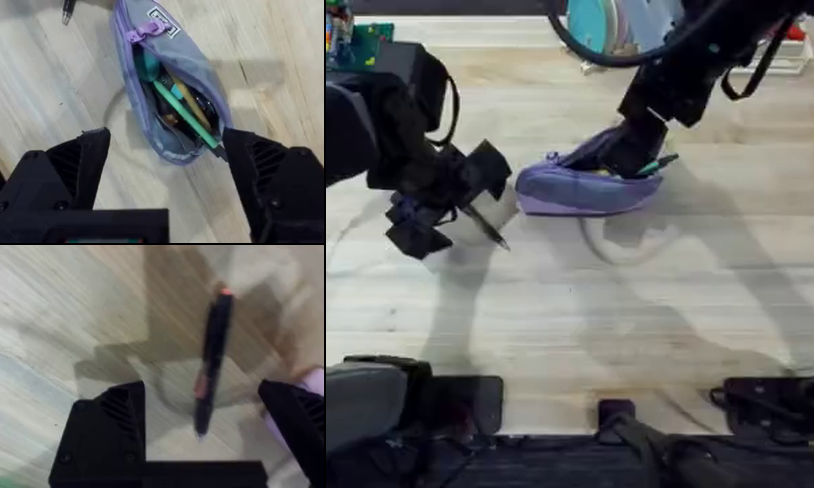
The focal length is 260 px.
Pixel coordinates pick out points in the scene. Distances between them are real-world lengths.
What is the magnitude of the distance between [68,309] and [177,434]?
14.9 cm

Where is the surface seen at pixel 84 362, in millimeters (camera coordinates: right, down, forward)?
(-58, -3, 189)

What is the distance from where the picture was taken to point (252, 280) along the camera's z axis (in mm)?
185

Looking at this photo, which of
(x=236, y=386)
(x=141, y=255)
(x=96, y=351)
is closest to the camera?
(x=141, y=255)

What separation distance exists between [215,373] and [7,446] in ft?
0.621

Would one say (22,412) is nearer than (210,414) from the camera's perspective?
Yes

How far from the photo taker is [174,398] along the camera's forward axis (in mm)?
222

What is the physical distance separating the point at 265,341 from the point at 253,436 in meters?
0.107

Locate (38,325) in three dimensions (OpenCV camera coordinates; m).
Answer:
(-0.084, -0.028, 0.169)

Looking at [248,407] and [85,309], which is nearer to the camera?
[85,309]

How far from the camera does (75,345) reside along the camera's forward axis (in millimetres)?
181

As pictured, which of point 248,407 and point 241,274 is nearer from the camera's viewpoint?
point 241,274

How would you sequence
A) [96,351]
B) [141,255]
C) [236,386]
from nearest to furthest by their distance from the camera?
[141,255], [96,351], [236,386]

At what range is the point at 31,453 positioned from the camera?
0.222 m

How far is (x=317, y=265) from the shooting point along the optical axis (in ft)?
0.621

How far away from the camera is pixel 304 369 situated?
0.766ft

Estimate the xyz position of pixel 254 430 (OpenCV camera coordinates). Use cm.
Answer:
(9.2, 6.3, 26.1)

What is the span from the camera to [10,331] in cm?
16.7

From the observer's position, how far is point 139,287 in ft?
0.560

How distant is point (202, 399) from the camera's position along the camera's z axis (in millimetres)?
222

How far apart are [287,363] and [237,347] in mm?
52

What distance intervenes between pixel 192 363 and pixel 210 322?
3.6 centimetres

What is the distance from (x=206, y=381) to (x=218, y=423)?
56 mm
